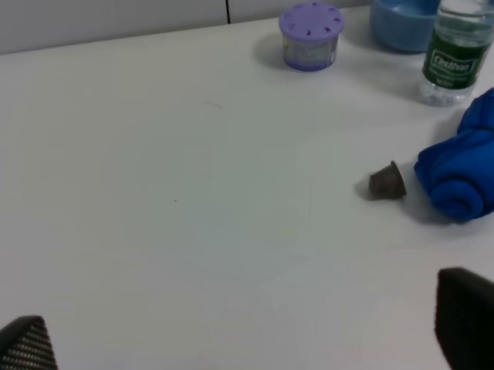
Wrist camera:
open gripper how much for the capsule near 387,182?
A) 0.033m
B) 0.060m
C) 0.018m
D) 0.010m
A

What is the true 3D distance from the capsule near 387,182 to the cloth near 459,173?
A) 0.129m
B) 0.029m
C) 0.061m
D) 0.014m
C

